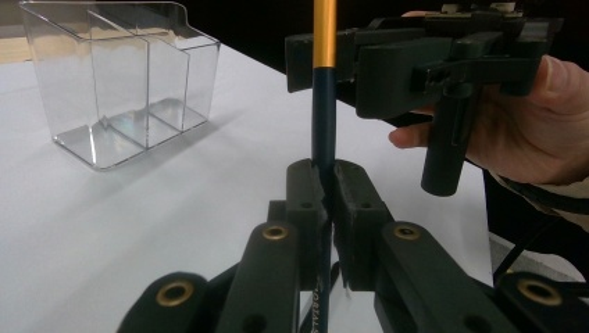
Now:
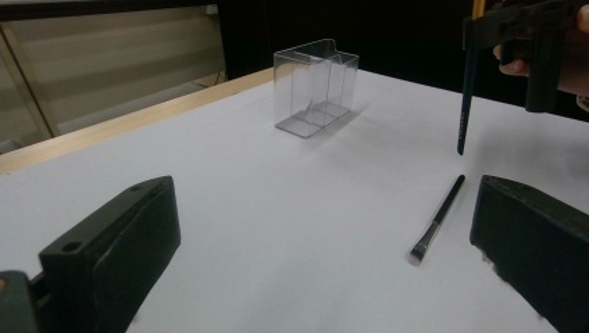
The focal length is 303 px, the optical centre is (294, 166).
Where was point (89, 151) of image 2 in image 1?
out of view
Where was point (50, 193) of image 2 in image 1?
out of view
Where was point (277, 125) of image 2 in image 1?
[57, 138]
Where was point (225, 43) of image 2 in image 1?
out of view
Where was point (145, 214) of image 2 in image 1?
on the gripper
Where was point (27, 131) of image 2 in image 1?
out of view
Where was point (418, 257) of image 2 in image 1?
out of view
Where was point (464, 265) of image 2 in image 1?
out of view
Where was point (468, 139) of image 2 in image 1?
hidden
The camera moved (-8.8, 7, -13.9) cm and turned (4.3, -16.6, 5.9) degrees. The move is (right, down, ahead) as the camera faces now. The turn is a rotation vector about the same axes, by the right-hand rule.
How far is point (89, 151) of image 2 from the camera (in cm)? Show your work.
Same point in image 1: out of view, so can't triangulate
Depth ~ 35.3 cm
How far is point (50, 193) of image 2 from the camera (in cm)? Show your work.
Same point in image 1: out of view, so can't triangulate
Depth ~ 28.9 cm
